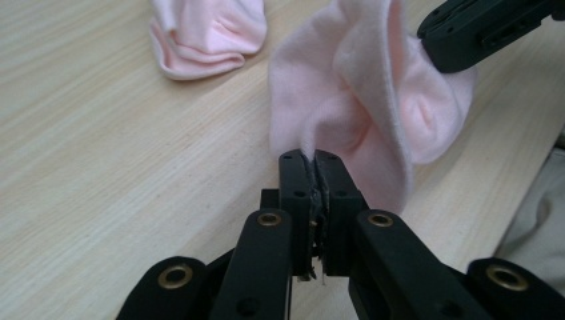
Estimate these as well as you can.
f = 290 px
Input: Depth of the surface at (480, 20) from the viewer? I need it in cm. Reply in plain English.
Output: The distance from the camera to the surface at (480, 20) is 9.8 cm.
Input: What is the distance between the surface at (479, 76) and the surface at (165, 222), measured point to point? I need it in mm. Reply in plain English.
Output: The 3D distance between the surface at (479, 76) and the surface at (165, 222) comes to 208 mm.
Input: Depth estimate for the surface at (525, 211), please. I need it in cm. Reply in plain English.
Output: In camera coordinates, the surface at (525, 211) has a depth of 17.6 cm.
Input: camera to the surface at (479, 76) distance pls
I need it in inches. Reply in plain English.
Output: The distance between the lens and the surface at (479, 76) is 7.4 in.
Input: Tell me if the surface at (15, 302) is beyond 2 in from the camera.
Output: Yes
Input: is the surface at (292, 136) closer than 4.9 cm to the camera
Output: No
